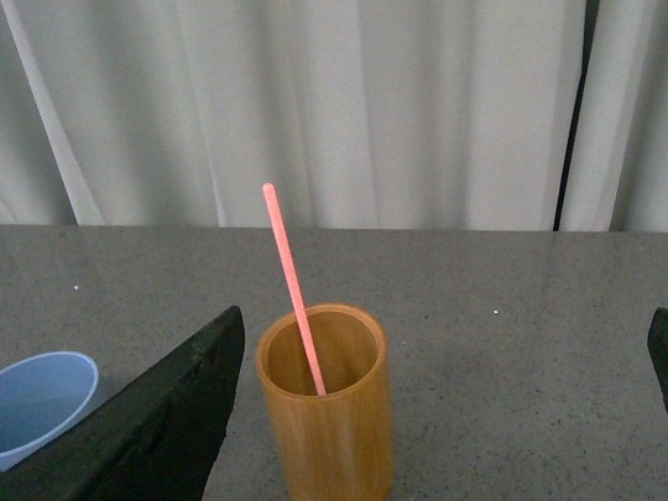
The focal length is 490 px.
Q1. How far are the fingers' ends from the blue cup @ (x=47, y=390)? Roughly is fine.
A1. approx. 35 cm

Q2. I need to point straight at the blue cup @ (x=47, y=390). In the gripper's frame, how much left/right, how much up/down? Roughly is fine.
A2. left: 25 cm / down: 20 cm

